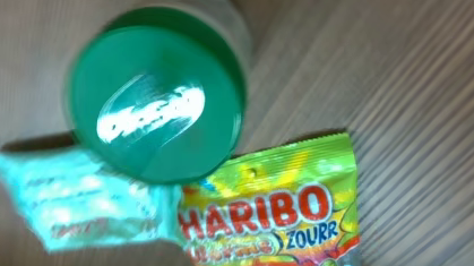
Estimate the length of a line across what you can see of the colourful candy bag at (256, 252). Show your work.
Actual size: about 11.8 cm
Edge pixels: (196, 265), (357, 233)
Size in the image = sqrt((357 - 196)^2 + (265 - 233)^2) = 164 px
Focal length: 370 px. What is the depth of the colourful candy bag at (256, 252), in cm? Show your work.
Depth = focal length * actual size / size in the image = 370 * 11.8 / 164 = 26.6 cm
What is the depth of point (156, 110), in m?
0.14
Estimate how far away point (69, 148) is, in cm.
23.7
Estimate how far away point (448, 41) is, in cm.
19.1
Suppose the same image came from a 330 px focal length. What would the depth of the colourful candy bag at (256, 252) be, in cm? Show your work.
Depth = focal length * actual size / size in the image = 330 * 11.8 / 164 = 23.7 cm
